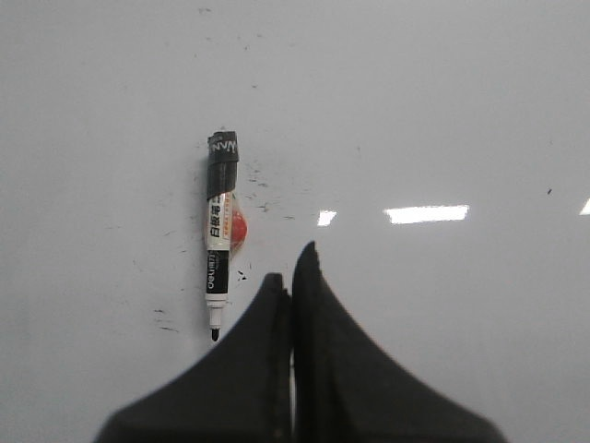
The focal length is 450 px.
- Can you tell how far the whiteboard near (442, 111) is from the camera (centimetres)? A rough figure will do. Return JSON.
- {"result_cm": 34}
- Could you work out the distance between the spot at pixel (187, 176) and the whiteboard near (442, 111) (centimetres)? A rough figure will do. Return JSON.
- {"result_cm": 19}
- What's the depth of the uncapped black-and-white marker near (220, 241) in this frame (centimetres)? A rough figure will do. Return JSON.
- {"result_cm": 30}
